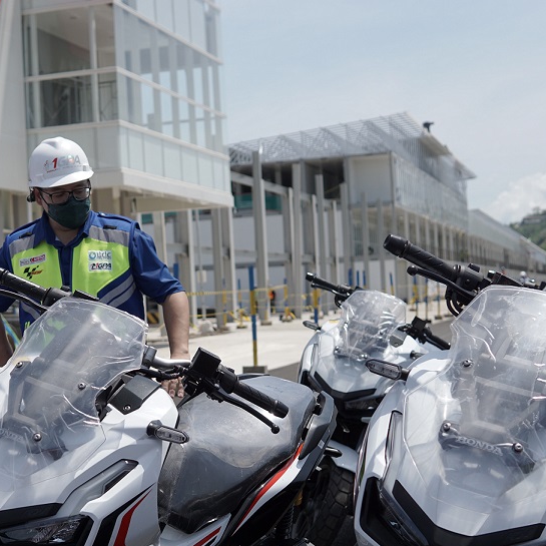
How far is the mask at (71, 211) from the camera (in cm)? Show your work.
Edges: (47, 211), (90, 211)
Real span ≈ 13.1 cm
Span in pixels = 90 - 47 = 43 px
Focal length ≈ 1210 px
Depth = focal length * real span / span in pixels = 1210 * 13.1 / 43 = 368.6 cm
